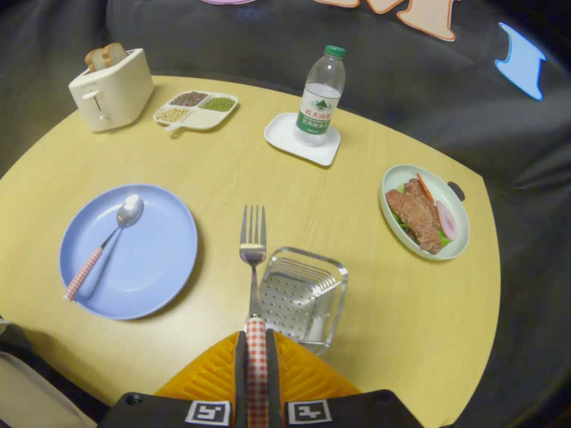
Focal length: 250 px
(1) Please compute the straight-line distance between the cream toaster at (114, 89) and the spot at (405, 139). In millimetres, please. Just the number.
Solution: 654
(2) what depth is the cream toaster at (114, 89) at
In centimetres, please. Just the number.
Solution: 33.9
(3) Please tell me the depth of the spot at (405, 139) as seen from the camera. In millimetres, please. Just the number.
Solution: 546
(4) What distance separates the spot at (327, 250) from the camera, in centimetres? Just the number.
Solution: 34.4
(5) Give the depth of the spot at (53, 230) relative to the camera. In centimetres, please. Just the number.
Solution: 29.2
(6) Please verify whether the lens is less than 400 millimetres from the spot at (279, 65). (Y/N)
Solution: N
